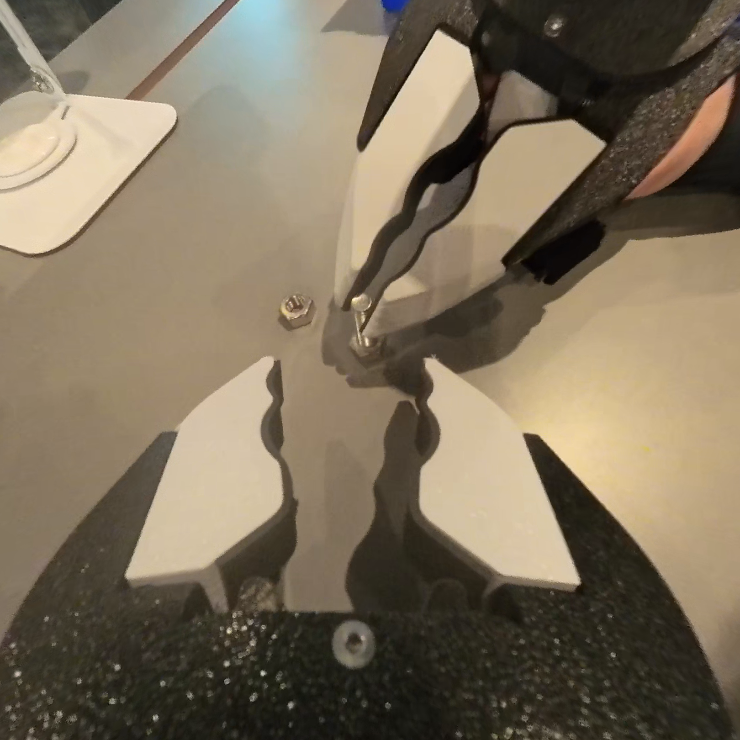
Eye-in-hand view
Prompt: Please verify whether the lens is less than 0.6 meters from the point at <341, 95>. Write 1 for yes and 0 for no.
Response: 1

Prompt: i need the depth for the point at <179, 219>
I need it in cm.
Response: About 24.5 centimeters.

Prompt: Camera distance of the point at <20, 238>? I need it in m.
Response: Looks like 0.253 meters.

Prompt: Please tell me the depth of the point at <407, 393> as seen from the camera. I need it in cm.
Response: Estimated at 16.8 centimeters.

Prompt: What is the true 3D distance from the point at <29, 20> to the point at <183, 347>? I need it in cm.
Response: About 340.2 centimeters.

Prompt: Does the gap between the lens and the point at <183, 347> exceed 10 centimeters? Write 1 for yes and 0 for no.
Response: 1

